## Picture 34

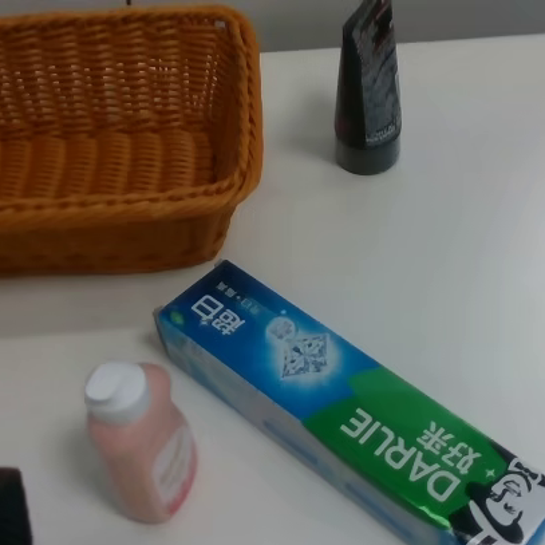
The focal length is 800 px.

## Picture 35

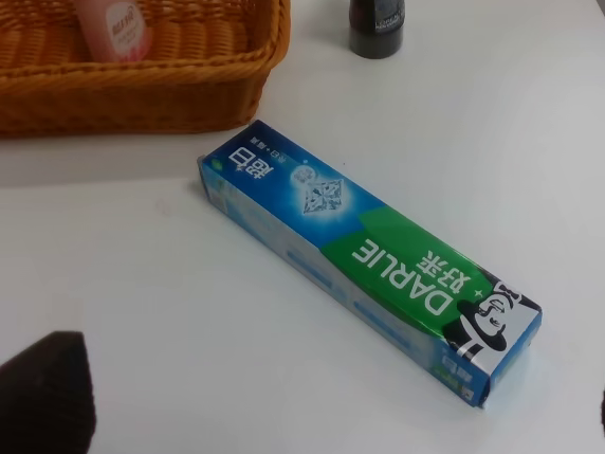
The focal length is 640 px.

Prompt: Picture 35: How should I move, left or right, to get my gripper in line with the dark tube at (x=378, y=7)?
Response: right

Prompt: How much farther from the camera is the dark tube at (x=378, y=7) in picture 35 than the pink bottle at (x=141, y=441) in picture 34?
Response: 5.8 inches

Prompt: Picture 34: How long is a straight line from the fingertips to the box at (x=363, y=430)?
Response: 11.6 inches

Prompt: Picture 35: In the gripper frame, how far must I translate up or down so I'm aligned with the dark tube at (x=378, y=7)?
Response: up: 1.3 inches

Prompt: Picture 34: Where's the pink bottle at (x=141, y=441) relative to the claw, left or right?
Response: left

